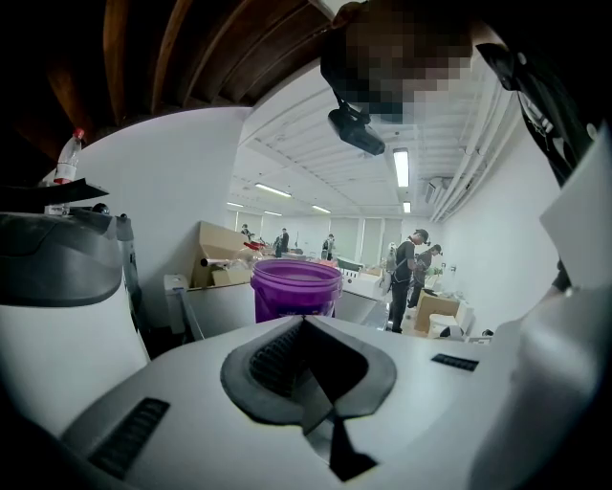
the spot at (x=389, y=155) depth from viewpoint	190.0cm
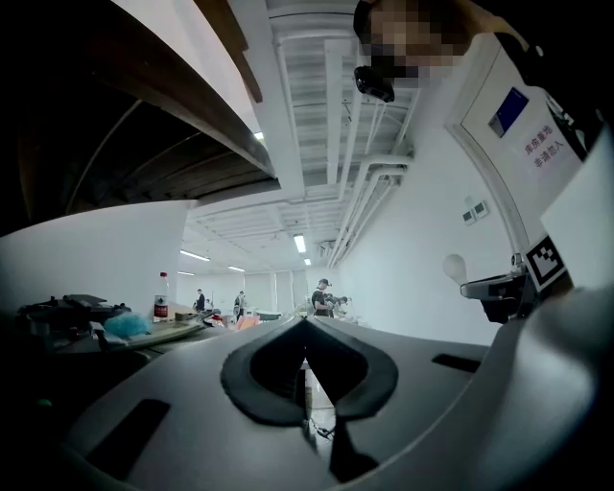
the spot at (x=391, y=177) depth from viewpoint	136.1cm
